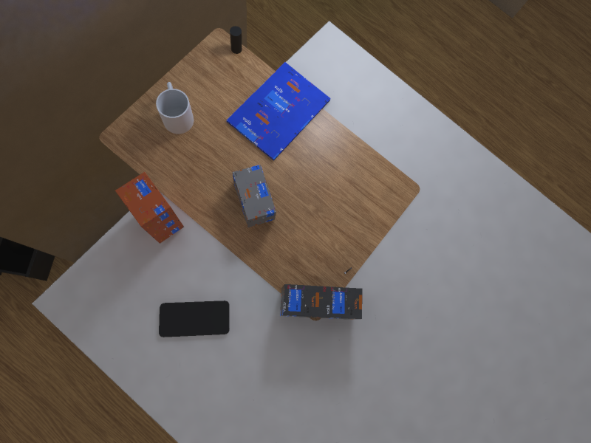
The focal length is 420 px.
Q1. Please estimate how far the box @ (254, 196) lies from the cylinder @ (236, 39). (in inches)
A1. 16.5

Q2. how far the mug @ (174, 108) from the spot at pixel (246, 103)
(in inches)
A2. 7.1

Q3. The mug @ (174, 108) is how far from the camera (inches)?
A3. 41.5

